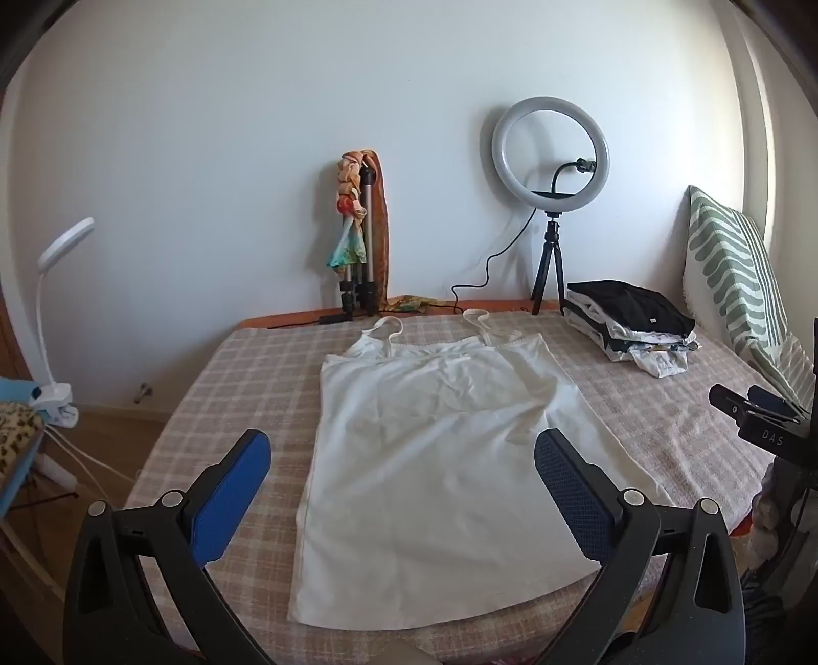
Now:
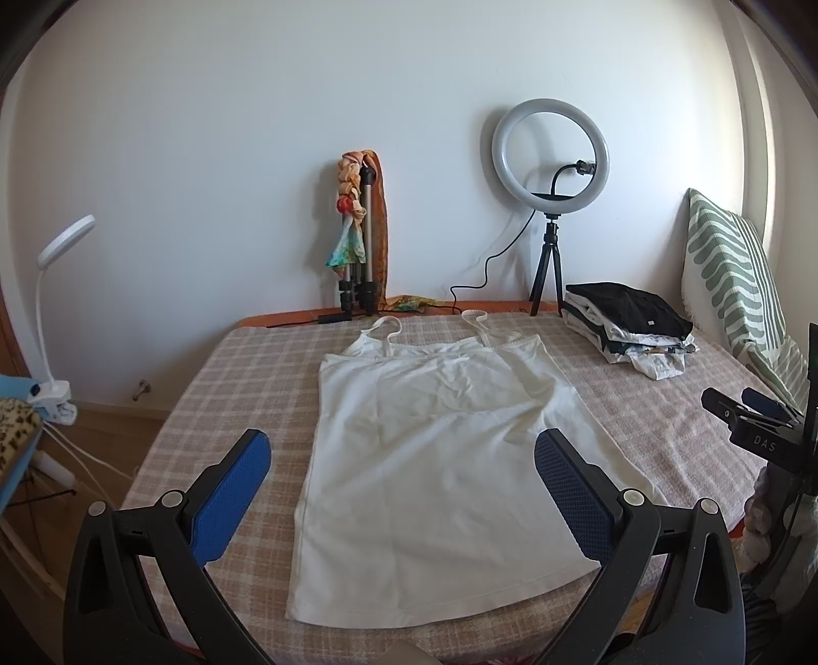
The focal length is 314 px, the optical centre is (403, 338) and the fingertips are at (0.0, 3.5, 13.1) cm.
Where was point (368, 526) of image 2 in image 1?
[369, 528]
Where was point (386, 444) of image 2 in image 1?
[387, 446]
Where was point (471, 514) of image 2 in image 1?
[473, 516]
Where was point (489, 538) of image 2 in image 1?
[490, 540]
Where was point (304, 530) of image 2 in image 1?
[306, 532]
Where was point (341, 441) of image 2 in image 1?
[342, 443]
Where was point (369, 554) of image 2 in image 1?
[371, 556]
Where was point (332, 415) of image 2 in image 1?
[333, 416]
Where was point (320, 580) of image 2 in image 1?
[321, 582]
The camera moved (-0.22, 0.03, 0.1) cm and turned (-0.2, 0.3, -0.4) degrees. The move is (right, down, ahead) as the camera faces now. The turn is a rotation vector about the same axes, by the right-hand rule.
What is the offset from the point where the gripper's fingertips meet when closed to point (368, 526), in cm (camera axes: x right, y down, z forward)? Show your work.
Same point in image 1: (369, 528)
Lens distortion: too large to triangulate
Estimated depth: about 24.5 cm
Right of the camera: about -3.2 cm
Down from the camera: about 16.9 cm
From the fingertips = (right, down, depth) - fingertips = (-3.2, 16.9, 24.5) - (0.0, 3.5, 13.1) = (-3.2, 13.4, 11.4) cm
Is that point where the fingertips would close? no
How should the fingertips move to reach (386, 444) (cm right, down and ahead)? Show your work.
Same point in image 1: (387, 446)
Lens distortion: small
Corrected for the turn = (387, 446) rotated by (0.2, -0.3, 0.4) degrees = (385, 445)
Disparity in x = 385 - 386 = -1 px, too small to triangulate
Estimated depth: about 33.7 cm
Right of the camera: about -1.9 cm
Down from the camera: about 11.8 cm
From the fingertips = (right, down, depth) - fingertips = (-1.9, 11.8, 33.7) - (0.0, 3.5, 13.1) = (-1.9, 8.3, 20.6) cm
Is that point where the fingertips would close? no
